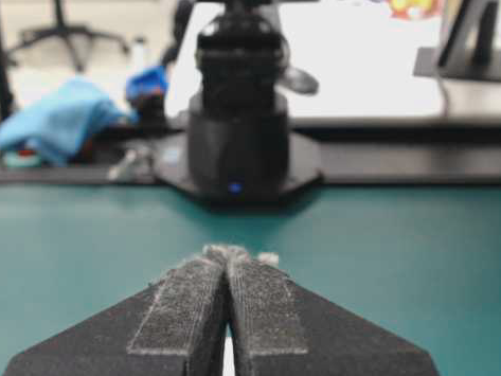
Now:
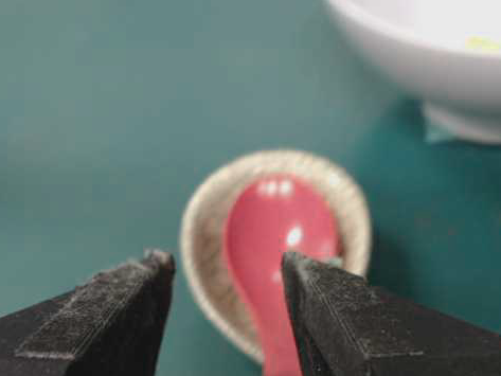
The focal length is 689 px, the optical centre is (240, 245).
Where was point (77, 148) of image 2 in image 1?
out of view
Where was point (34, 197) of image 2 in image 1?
out of view
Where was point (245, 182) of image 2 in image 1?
out of view
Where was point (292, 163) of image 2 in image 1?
out of view
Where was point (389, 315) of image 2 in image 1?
on the gripper
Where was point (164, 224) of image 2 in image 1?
out of view
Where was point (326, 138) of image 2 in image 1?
out of view
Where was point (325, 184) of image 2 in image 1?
out of view
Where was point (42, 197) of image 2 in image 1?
out of view
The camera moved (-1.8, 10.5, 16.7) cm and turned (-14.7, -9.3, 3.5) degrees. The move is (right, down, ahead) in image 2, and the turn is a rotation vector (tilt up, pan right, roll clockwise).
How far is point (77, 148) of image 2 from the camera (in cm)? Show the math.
Match in image 1: out of view, so can't triangulate
Depth by eye ≈ 31.9 cm
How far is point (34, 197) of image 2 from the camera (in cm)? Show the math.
Match in image 1: out of view, so can't triangulate
Depth by eye ≈ 29.9 cm
